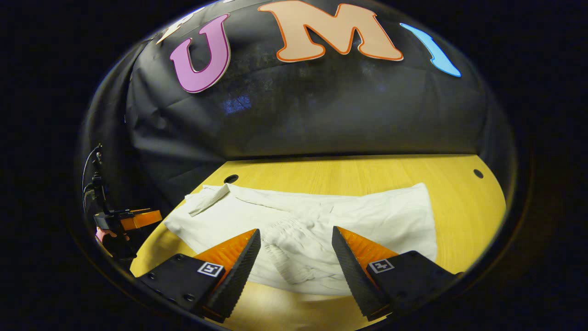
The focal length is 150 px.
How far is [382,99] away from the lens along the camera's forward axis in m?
0.309

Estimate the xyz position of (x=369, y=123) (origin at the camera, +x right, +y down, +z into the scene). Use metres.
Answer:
(0.215, -0.149, 0.368)

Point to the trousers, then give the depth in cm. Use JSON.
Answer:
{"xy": [303, 216], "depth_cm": 27.9}

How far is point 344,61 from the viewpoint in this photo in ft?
0.853

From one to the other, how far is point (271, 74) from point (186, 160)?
550mm

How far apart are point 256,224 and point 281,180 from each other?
6.89 inches

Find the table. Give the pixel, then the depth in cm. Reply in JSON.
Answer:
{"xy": [367, 179], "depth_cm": 35.9}

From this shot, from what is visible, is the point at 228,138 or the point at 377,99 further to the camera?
the point at 228,138

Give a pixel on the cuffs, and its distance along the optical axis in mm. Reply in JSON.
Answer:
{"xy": [209, 200], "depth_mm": 353}

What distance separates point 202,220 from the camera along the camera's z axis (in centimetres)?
29.7

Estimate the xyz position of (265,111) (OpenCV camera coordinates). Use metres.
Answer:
(-0.089, -0.195, 0.402)

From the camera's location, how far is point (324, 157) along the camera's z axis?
0.500 meters

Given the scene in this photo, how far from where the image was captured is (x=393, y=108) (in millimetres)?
314

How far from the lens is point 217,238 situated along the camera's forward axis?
248 millimetres

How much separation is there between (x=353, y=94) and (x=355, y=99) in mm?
18

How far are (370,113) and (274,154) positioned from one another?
357mm

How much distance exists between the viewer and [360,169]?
1.325 feet

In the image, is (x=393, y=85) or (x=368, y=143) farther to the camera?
(x=368, y=143)

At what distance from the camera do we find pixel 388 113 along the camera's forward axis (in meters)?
0.330
